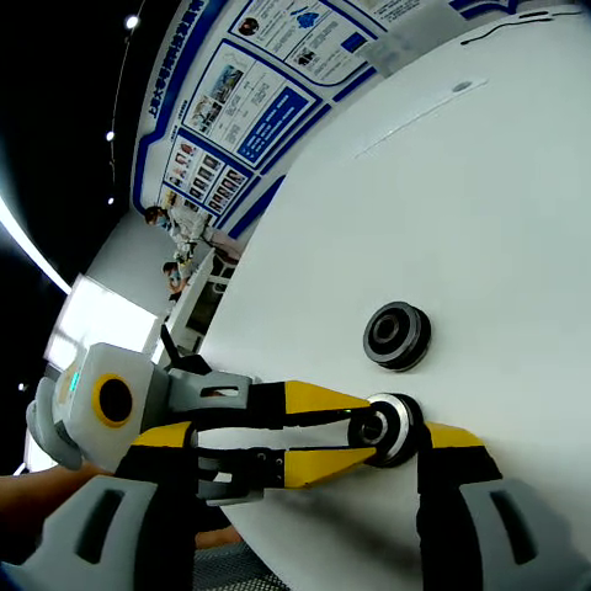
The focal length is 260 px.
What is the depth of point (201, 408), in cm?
14.0
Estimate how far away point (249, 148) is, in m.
2.248
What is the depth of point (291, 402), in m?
0.133
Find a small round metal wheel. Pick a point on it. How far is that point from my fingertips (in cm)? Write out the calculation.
Where the fingertips would meet: at (315, 424), depth ~ 12.5 cm
Small round metal wheel: at (397, 337), depth ~ 14.4 cm
Ahead = object depth - fingertip depth = 14.4 - 12.5 = 1.9 cm
Right of the fingertips ~ 4.7 cm
Down from the fingertips ~ -4.3 cm
Total distance = sqrt(ahead**2 + right**2 + down**2) = sqrt(1.9**2 + 4.7**2 + (-4.3)**2) = 6.6 cm
